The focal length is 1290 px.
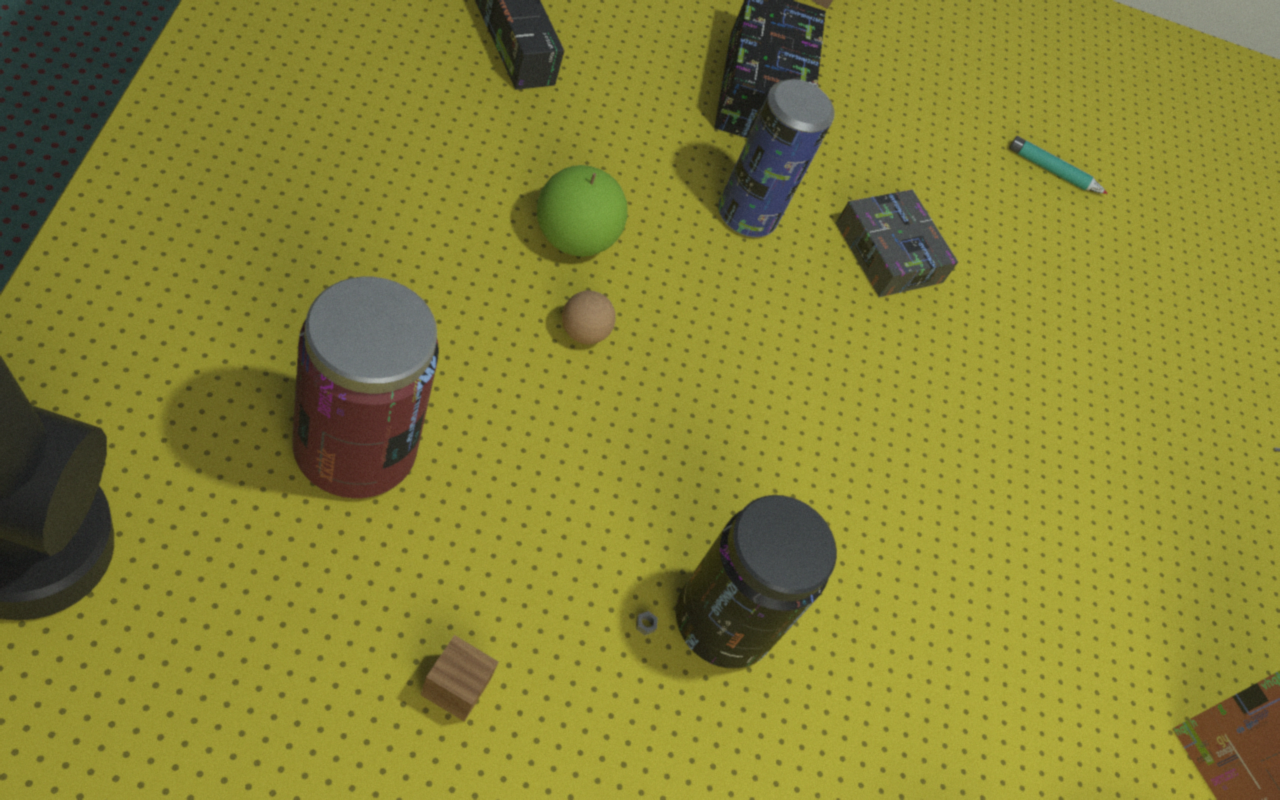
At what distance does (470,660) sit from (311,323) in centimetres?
22.3

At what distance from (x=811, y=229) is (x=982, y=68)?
315mm

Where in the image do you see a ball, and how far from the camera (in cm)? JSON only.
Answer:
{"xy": [588, 317], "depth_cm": 93.8}

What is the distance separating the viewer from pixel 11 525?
26.52 inches

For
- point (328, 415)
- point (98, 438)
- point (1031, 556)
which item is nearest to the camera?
point (98, 438)

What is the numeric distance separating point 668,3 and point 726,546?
618 millimetres

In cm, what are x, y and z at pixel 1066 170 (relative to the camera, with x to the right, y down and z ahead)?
(39.5, -21.2, 119.6)

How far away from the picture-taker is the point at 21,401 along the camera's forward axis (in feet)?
2.048

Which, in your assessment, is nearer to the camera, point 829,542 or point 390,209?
point 829,542

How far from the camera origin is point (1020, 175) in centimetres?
119.5

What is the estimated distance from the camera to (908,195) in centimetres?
109.8

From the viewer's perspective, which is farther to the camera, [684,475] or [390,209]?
[390,209]

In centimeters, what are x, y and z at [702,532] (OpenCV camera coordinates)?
(4.4, 9.3, 90.8)

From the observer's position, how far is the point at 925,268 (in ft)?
3.470

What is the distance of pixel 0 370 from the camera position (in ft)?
1.925

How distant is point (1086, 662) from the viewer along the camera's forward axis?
932 mm

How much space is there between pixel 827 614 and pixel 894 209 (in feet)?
1.215

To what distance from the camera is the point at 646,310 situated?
1000 mm
